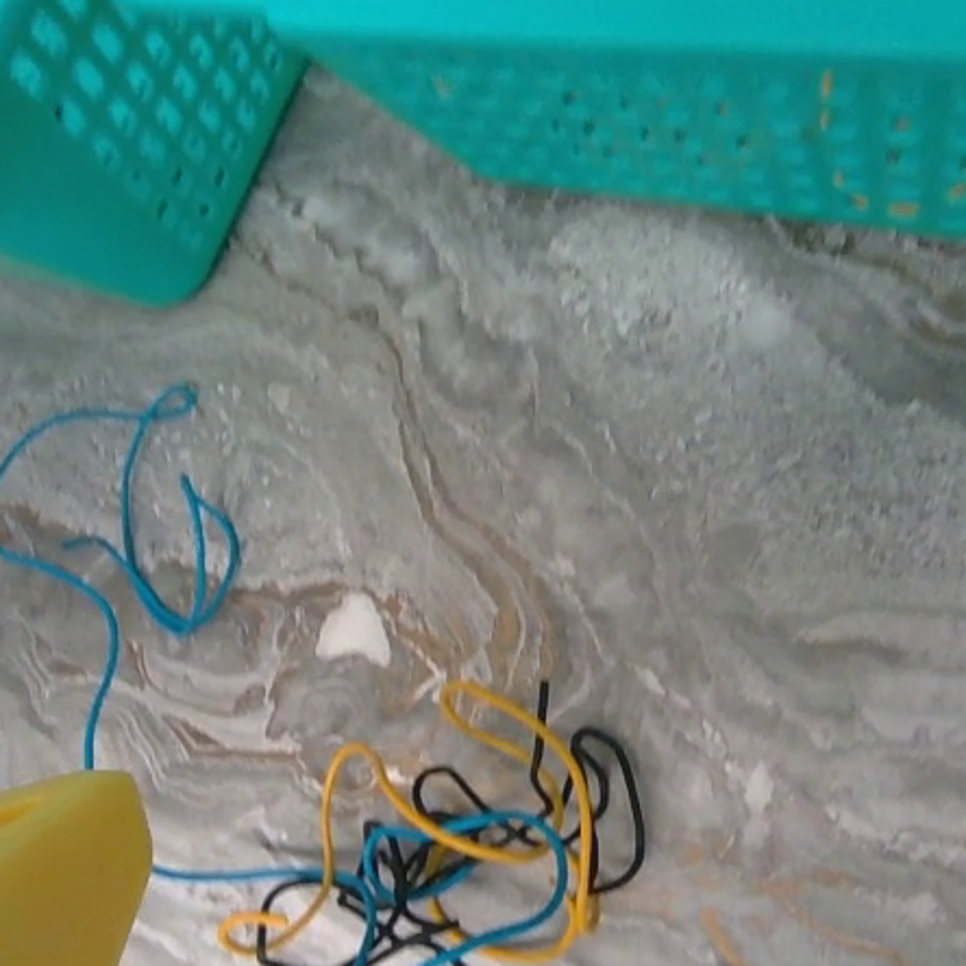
Input: Can you tell me the distance from the gripper's fingers to the teal basket at x=46, y=131? I need it in metres. Just the number.
Output: 0.191
